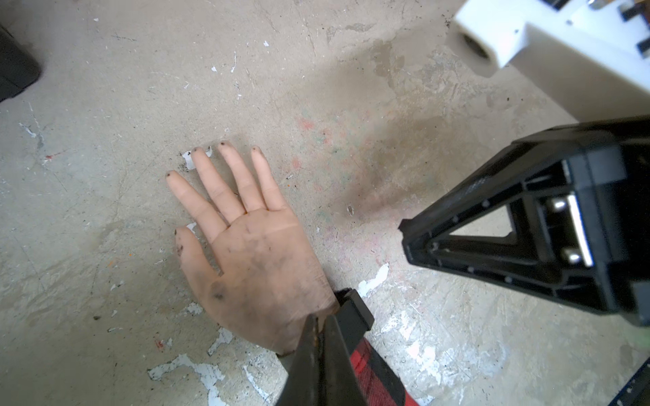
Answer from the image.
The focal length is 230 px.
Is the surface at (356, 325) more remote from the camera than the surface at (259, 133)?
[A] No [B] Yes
A
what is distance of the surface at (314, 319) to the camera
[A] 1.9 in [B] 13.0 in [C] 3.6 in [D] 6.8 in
C
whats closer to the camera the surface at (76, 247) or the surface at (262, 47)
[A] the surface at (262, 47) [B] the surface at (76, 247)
B
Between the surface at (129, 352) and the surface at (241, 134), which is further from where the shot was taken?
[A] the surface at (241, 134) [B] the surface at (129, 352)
A
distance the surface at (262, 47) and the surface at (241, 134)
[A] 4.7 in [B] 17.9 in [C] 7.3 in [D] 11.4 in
A
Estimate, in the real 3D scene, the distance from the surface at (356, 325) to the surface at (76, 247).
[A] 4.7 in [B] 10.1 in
B
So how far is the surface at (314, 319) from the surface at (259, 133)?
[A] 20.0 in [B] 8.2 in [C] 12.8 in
B
